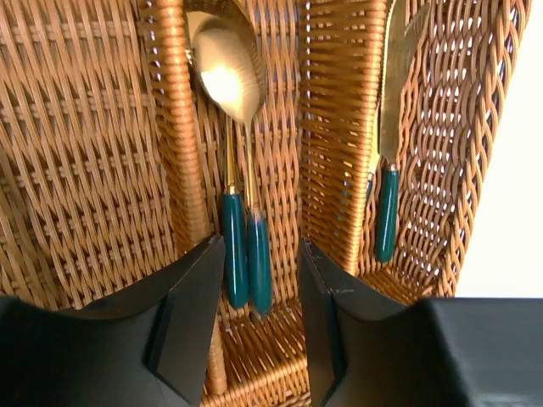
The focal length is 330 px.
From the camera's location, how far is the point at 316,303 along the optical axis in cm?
9.0

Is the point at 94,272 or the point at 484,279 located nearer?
the point at 94,272

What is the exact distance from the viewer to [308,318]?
0.354ft

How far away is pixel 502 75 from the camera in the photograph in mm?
189

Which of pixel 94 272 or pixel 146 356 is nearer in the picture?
pixel 146 356

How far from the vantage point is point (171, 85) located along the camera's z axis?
0.115 m

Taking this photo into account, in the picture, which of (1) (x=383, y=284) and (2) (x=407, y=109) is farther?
(1) (x=383, y=284)

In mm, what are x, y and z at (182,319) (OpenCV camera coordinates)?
(-23, 30, 88)

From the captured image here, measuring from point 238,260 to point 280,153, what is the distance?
0.070m

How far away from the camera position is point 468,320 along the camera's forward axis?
0.032 m

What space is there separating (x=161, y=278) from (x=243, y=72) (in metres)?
0.108

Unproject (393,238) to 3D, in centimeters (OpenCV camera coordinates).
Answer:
(9.8, 2.6, 26.7)

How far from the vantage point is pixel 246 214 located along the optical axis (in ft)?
0.658

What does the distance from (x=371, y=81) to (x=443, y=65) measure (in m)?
0.096

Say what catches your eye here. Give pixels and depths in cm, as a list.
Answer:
- gold spoon (225,72): 15.5 cm
- knife (387,212): 25.5 cm

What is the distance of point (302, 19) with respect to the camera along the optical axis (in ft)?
0.578

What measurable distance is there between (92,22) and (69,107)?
0.123 feet

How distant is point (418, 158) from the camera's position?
0.806 ft
